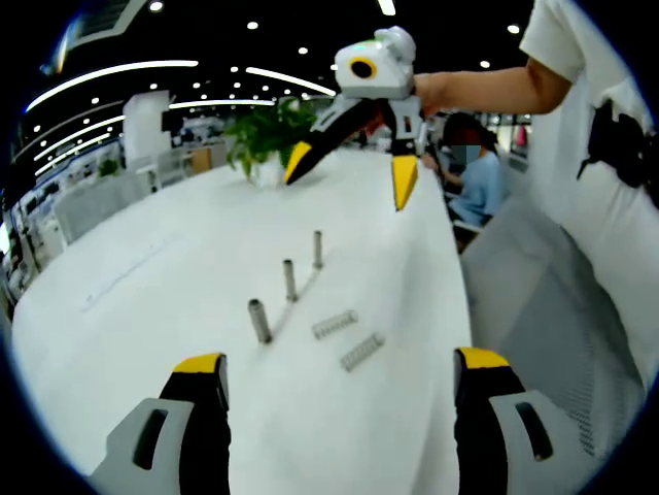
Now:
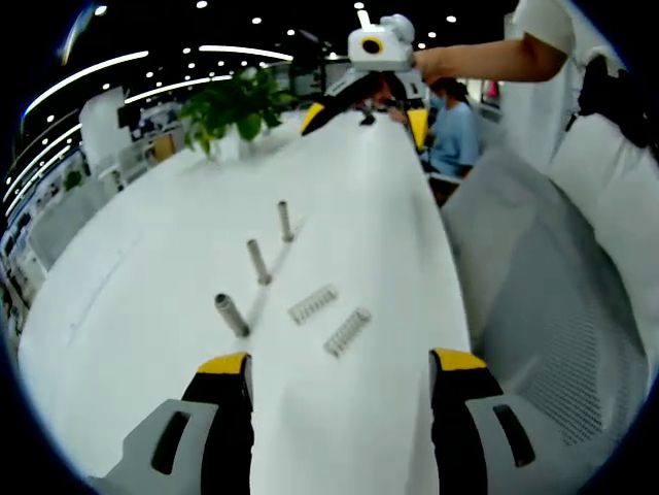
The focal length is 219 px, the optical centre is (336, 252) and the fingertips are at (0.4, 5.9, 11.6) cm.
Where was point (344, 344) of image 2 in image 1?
[358, 362]
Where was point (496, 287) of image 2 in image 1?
[504, 329]
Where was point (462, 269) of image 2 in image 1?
[474, 311]
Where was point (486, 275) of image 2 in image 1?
[495, 318]
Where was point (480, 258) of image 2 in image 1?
[491, 301]
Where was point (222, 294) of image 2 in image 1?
[256, 300]
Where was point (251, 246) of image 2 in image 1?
[286, 265]
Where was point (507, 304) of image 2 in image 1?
[514, 348]
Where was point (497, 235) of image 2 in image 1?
[509, 280]
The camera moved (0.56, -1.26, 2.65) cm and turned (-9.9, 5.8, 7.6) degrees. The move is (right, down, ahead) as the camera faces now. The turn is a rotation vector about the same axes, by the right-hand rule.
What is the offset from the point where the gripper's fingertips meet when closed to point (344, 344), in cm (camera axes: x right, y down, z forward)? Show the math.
In image 1: (358, 362)
Lens distortion: too large to triangulate
Depth by eye ~ 18.8 cm
Right of the camera ~ 0.7 cm
Down from the camera ~ 8.4 cm
From the fingertips = (right, down, depth) - fingertips = (0.7, 8.4, 18.8) - (0.4, 5.9, 11.6) = (0.3, 2.5, 7.2) cm
Between the fingers? no
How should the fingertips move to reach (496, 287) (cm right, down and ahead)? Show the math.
In image 1: (504, 329)
Lens distortion: too large to triangulate
Depth by eye ~ 21.0 cm
Right of the camera ~ 19.3 cm
Down from the camera ~ 4.2 cm
From the fingertips = (right, down, depth) - fingertips = (19.3, 4.2, 21.0) - (0.4, 5.9, 11.6) = (18.9, -1.7, 9.4) cm
Between the fingers? no
